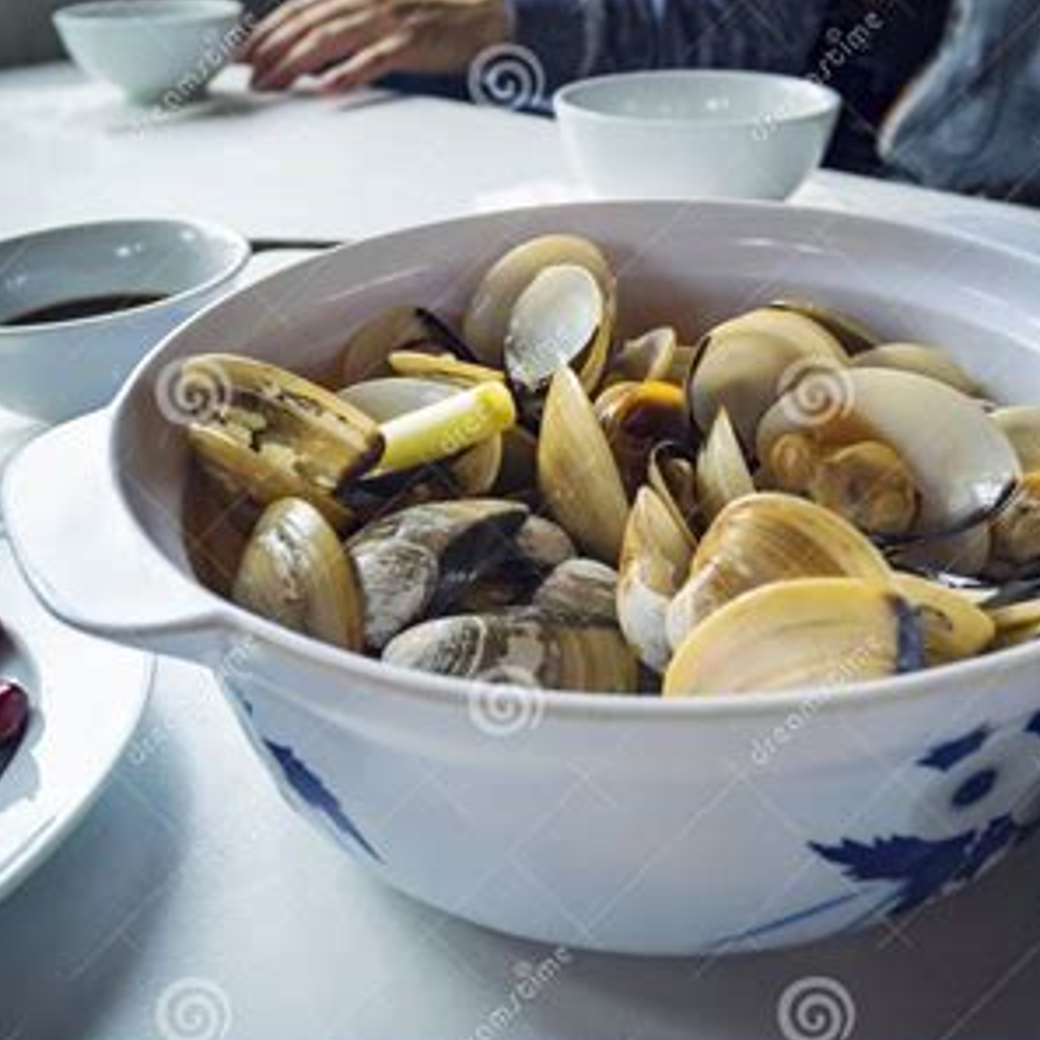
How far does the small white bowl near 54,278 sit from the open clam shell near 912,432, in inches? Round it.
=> Around 14 inches.
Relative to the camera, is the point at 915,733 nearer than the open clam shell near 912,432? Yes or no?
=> Yes.
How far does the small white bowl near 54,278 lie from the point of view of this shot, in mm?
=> About 651 millimetres.
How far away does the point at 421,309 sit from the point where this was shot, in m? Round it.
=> I'd estimate 0.49 metres.
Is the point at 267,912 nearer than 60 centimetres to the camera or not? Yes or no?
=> Yes.
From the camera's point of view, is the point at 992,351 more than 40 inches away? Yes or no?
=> No.
